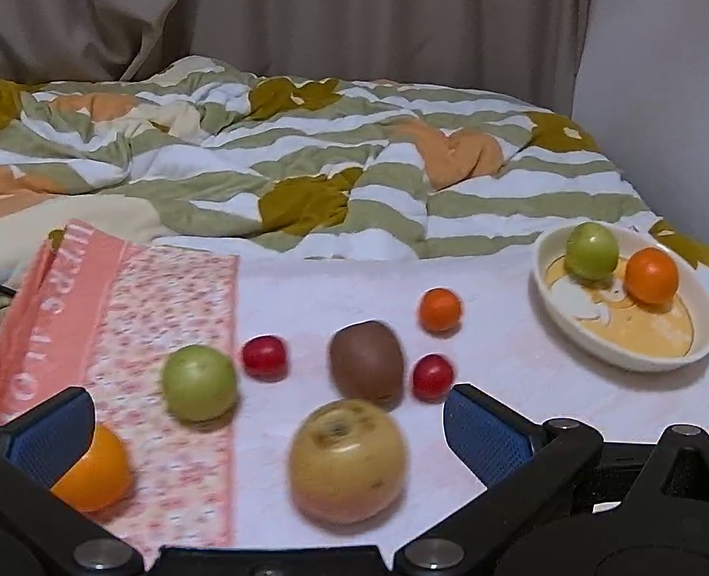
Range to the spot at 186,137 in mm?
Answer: 1088 mm
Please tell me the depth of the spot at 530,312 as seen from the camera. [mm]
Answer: 489 mm
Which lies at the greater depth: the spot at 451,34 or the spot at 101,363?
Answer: The spot at 451,34
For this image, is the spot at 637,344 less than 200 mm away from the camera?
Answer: Nope
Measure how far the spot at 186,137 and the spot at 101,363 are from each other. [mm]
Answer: 801 mm
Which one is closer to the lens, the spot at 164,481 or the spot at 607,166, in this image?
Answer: The spot at 164,481
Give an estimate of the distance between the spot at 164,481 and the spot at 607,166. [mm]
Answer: 1116 mm
